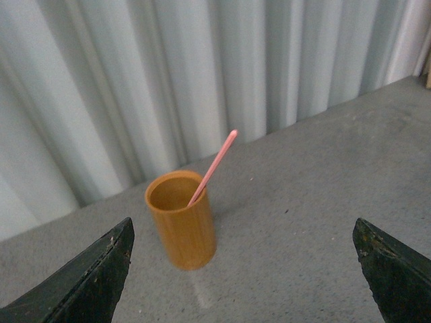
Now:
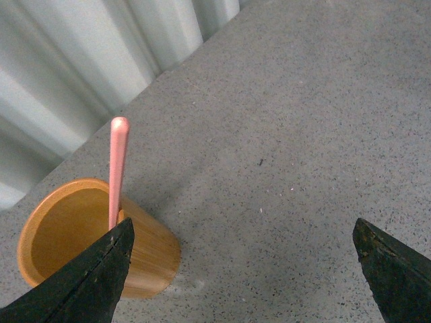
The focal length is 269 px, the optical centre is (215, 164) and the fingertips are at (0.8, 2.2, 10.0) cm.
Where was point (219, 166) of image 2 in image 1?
[256, 207]
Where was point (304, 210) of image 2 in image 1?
[309, 246]
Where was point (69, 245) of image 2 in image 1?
[161, 208]
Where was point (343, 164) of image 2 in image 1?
[344, 226]
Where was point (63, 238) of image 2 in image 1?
[160, 203]
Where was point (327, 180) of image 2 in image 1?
[330, 232]
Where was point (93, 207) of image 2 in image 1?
[182, 192]
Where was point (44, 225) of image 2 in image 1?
[156, 189]
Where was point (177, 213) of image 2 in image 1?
[220, 226]
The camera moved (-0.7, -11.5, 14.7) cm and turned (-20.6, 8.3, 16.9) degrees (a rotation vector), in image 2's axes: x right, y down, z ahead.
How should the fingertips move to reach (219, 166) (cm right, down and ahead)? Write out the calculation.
Match in image 1: (256, 207)
Lens distortion: small
Corrected for the turn = (256, 207) rotated by (20.6, -8.3, -16.9) degrees = (213, 102)
Parallax in y = 102 - 166 = -64 px
Pixels from centre = 102 - 164 = -62 px
Depth = (focal length * move down - pixels from centre * move ahead) / parallax = (269 * (-11.5) - (-62) * 14.7) / (-64) = (-3093.5 - (-911.4)) / (-64) = -2182.1 / (-64) = 34.1 cm
Right of the camera = (x - centre x) * depth / focal length = (219 - 215) * 34.1 / 269 = 0.5 cm
Down from the camera = (y - centre y) * depth / focal length = (166 - 164) * 34.1 / 269 = 0.3 cm
From the fingertips = (right, down, depth) - fingertips = (0.5, 0.3, 34.1) - (0.8, 2.2, 10.0) = (-0.3, -1.9, 24.1) cm
Is that point where the fingertips would close? no
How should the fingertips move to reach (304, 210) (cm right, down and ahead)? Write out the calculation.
Match in image 1: (309, 246)
Lens distortion: small
Corrected for the turn = (309, 246) rotated by (20.6, -8.3, -16.9) degrees = (270, 124)
Parallax in y = 124 - 210 = -86 px
Pixels from centre = 124 - 164 = -40 px
Depth = (focal length * move down - pixels from centre * move ahead) / parallax = (269 * (-11.5) - (-40) * 14.7) / (-86) = (-3093.5 - (-588)) / (-86) = -2505.5 / (-86) = 29.1 cm
Right of the camera = (x - centre x) * depth / focal length = (304 - 215) * 29.1 / 269 = 9.6 cm
Down from the camera = (y - centre y) * depth / focal length = (210 - 164) * 29.1 / 269 = 5.0 cm
From the fingertips = (right, down, depth) - fingertips = (9.6, 5.0, 29.1) - (0.8, 2.2, 10.0) = (8.8, 2.8, 19.1) cm
Is that point where the fingertips would close? no
